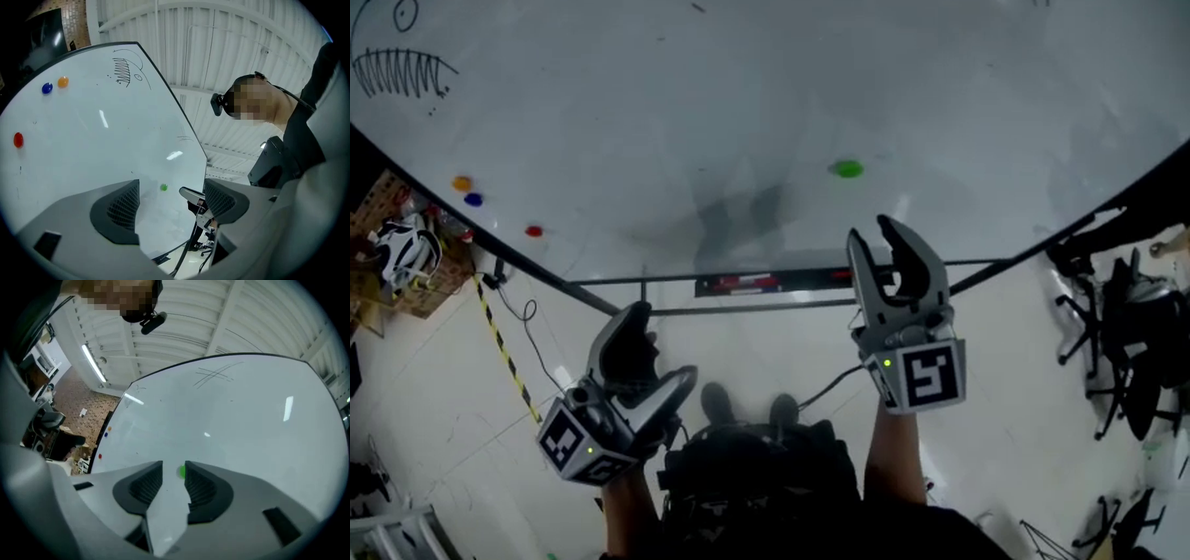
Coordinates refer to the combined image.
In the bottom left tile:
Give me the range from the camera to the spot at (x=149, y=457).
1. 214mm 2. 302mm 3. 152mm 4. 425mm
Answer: 1. 214mm
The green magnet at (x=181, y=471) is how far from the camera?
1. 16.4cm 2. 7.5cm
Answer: 1. 16.4cm
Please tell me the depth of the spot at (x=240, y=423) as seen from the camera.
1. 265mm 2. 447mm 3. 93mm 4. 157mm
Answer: 4. 157mm
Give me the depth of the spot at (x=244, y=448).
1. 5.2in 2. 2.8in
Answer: 1. 5.2in
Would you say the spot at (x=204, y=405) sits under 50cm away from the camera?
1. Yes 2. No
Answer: 1. Yes
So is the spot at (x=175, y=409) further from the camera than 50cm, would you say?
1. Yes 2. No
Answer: 2. No
